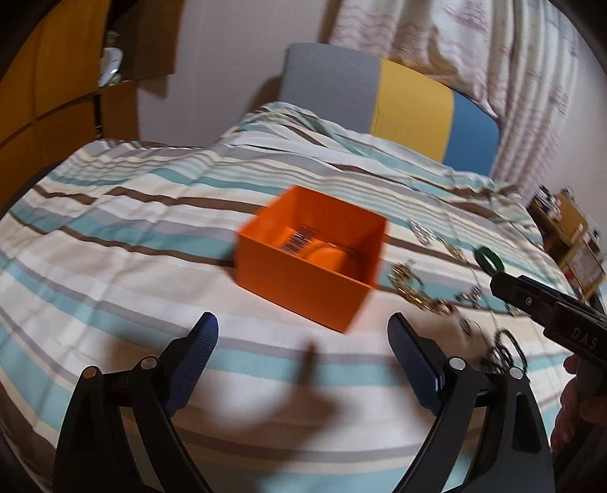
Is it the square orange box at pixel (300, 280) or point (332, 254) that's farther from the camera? The farther one is point (332, 254).
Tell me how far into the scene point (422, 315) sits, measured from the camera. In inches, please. It's about 8.1 inches away.
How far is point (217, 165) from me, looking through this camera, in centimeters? That's 33.6 centimeters.
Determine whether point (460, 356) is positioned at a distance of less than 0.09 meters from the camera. nope
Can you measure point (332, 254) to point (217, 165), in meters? Approximately 0.239 meters.
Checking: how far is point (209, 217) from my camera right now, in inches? It's roughly 9.7 inches from the lens.
